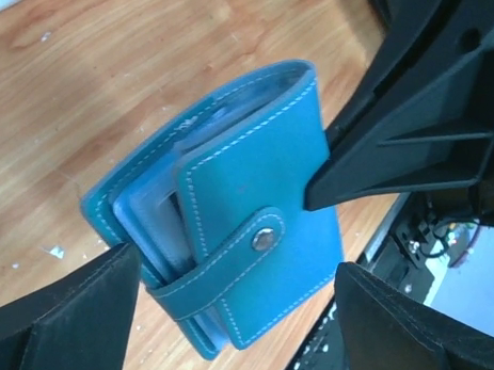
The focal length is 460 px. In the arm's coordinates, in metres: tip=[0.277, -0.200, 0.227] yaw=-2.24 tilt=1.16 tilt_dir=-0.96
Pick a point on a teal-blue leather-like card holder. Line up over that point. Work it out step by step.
Teal-blue leather-like card holder: at (239, 215)
Spot straight below the gripper: (216, 267)
Error right in the picture ~ 0.005 m
Error up in the picture ~ 0.018 m
Picture right, in the arm's axes = (cos(yaw), sin(yaw)) = (cos(-2.24), sin(-2.24)) = (-0.620, -0.784)
Picture up, in the arm's axes = (-sin(yaw), cos(yaw)) = (0.784, -0.620)
Move = error right * picture right + error up * picture up = 0.005 * (-0.620, -0.784) + 0.018 * (0.784, -0.620) = (0.011, -0.015) m
Goal = tip + move = (0.277, -0.200) + (0.011, -0.015) = (0.288, -0.215) m
Distance to move = sqrt(0.011**2 + (-0.015)**2) = 0.019 m
Lined up before moving (within 0.02 m)? 0.019 < 0.02, so yes
